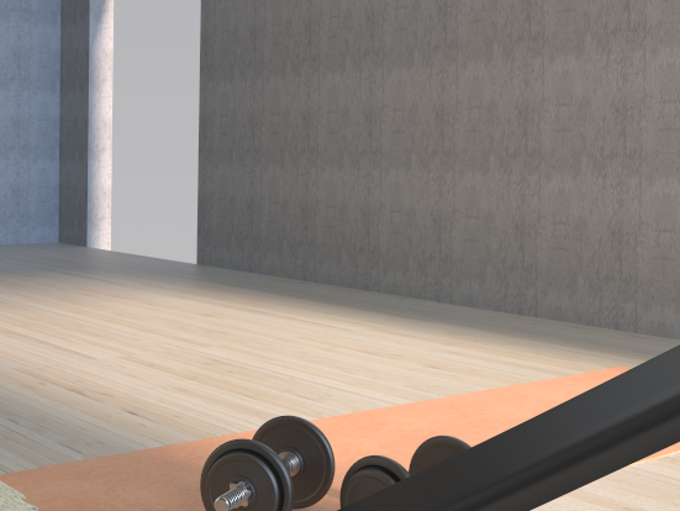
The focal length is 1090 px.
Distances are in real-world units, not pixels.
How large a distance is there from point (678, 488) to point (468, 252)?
280cm

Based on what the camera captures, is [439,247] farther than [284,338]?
Yes

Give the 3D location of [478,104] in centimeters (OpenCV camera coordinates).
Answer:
(63, -69, 497)

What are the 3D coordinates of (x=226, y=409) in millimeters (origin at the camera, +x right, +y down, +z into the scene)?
(-300, 405, 2902)

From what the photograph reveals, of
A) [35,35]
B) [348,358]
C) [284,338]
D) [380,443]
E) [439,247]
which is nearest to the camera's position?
[380,443]

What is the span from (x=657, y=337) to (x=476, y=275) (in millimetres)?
968

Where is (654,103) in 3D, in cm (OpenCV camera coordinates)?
(123, -60, 428)

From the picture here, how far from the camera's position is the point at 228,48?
21.1 feet

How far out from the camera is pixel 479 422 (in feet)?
9.24

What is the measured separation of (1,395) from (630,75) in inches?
107

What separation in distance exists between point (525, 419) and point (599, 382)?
1.97 ft

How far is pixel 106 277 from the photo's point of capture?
5.94 meters

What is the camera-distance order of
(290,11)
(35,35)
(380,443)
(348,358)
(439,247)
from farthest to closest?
(35,35) > (290,11) > (439,247) > (348,358) > (380,443)

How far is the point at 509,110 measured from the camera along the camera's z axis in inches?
190

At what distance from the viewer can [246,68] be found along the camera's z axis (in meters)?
6.31

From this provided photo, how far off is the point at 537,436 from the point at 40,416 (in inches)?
72.9

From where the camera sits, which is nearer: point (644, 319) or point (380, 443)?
point (380, 443)

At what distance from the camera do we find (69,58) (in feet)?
26.1

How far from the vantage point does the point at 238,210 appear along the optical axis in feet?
21.0

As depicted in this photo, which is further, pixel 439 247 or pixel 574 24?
pixel 439 247

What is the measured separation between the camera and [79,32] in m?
7.83

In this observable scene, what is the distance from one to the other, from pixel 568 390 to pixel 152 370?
1256 millimetres

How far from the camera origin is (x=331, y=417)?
9.27ft
